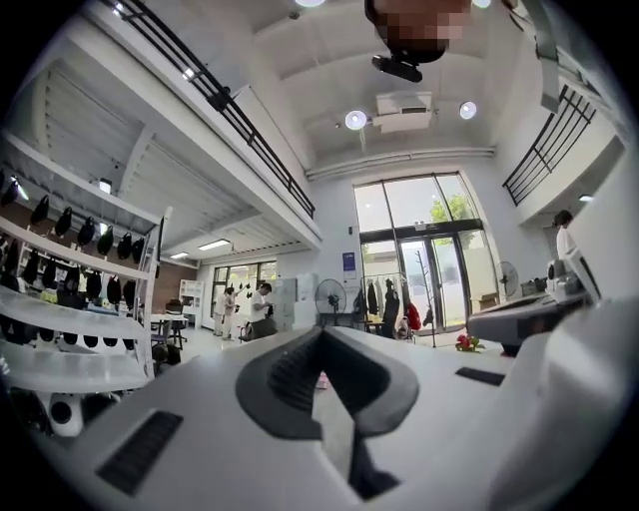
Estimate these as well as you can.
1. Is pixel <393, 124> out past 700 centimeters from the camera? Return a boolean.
false
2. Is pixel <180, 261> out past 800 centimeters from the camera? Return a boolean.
false
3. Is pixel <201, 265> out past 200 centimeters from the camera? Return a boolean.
true
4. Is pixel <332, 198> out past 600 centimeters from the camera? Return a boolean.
false
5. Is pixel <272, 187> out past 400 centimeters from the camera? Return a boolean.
false
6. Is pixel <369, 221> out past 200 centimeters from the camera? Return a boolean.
true
